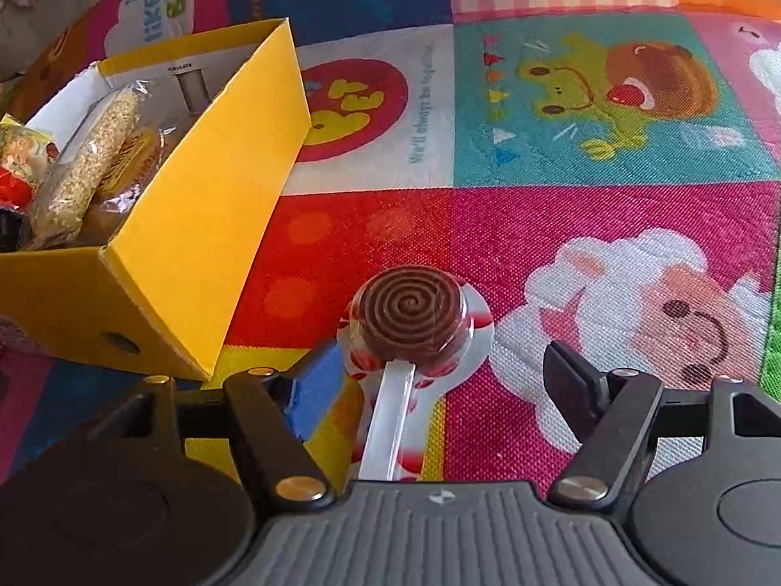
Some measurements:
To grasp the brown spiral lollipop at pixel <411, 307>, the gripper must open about 4 cm.
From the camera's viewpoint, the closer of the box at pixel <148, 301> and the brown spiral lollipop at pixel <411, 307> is the box.
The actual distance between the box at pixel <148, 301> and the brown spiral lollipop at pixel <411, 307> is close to 9 cm.
